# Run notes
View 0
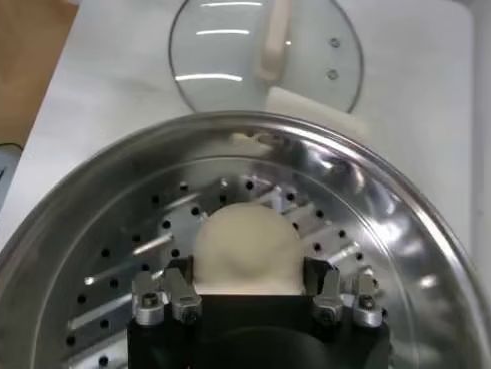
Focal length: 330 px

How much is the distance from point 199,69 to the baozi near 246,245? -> 30.8 cm.
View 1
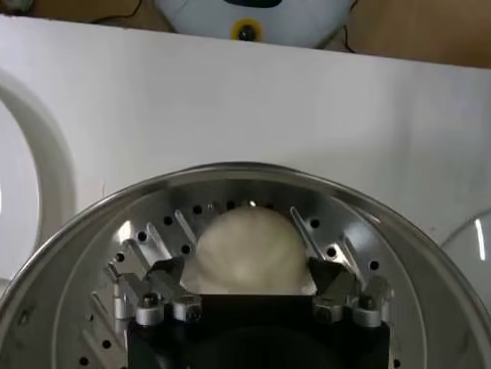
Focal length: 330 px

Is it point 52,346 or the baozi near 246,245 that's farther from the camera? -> Point 52,346.
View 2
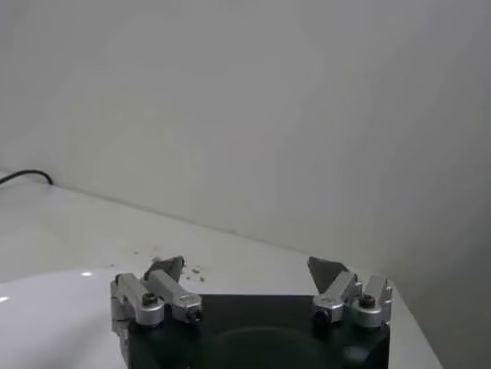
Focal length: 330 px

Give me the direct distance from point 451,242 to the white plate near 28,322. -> 55.8 cm.
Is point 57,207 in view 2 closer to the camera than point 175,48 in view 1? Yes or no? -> No.
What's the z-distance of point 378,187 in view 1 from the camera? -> 38.9 cm.
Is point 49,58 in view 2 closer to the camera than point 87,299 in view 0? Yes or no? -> No.
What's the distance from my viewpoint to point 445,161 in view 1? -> 39.0 cm.
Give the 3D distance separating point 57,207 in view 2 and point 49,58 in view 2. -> 26.5 cm.
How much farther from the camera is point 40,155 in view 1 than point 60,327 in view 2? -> 10.5 cm.
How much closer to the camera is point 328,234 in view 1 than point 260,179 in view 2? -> 29.7 cm.
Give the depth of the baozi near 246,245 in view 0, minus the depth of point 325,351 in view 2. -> 9.9 cm.
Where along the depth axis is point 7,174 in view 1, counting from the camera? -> 36.3 cm.
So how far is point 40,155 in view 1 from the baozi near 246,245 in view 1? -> 30.8 cm.
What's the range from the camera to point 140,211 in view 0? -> 25.4 cm.
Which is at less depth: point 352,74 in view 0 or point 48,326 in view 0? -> Point 48,326 in view 0.
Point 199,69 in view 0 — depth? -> 45.0 cm.
